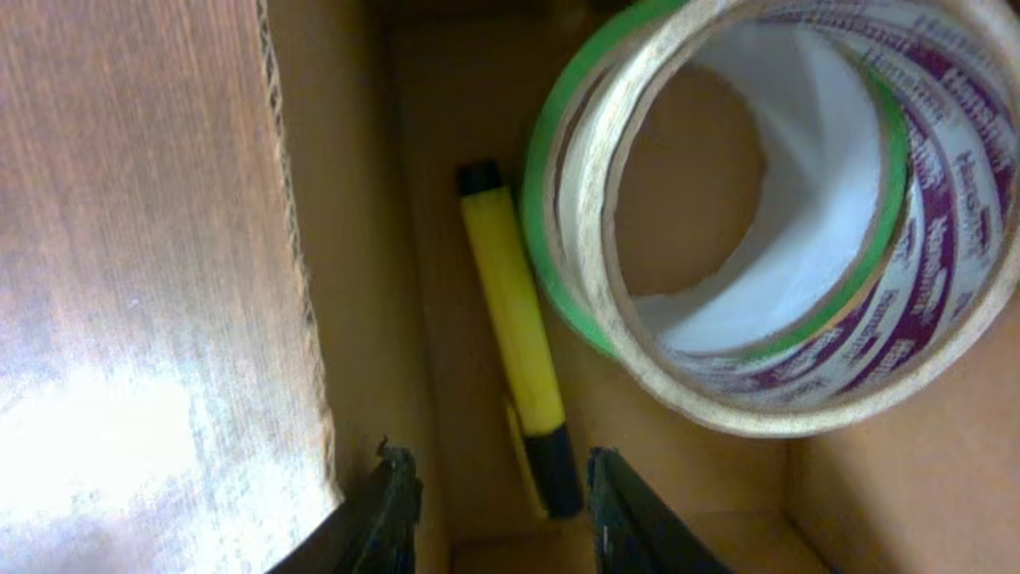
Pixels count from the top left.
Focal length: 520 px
The yellow marker has a depth from the camera of 15.7 cm.
The real-world width of the yellow marker is close to 1.5 cm.
The longest measurement of the yellow marker is around 12.7 cm.
